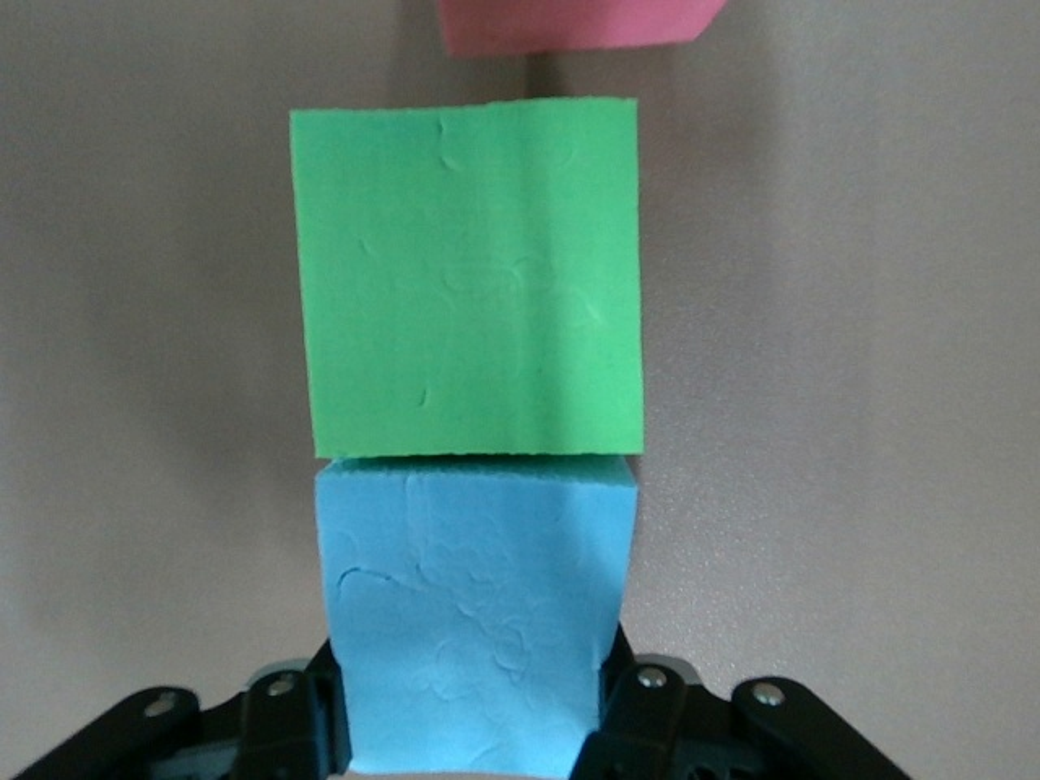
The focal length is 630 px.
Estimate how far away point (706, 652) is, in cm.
17.9
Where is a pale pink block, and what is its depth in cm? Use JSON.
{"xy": [478, 28], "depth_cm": 14.4}
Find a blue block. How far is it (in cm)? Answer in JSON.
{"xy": [475, 569], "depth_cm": 11.1}
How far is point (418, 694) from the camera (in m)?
0.116
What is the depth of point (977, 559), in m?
0.174
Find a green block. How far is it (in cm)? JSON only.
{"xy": [472, 234], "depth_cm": 10.5}
